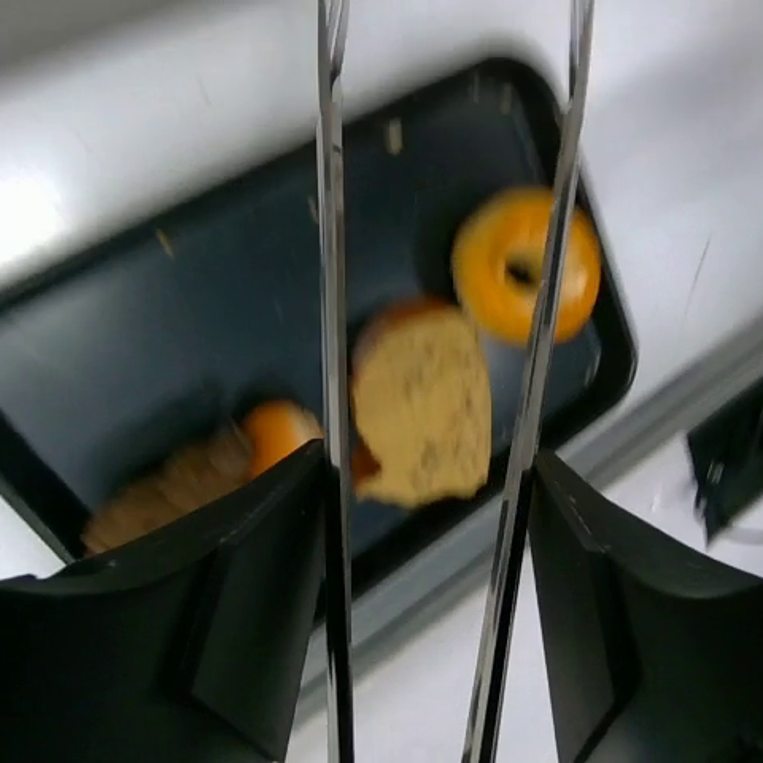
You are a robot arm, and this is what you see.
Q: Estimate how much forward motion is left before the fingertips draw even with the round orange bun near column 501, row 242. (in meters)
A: approx. 0.194 meters
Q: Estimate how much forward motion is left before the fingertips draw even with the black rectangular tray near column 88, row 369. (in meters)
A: approx. 0.108 meters
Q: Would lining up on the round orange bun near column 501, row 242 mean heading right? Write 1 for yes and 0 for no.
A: 1
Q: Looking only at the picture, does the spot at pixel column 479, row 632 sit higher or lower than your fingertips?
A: lower
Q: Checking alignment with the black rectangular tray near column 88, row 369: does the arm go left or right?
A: left
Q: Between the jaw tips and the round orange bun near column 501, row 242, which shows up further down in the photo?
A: the jaw tips
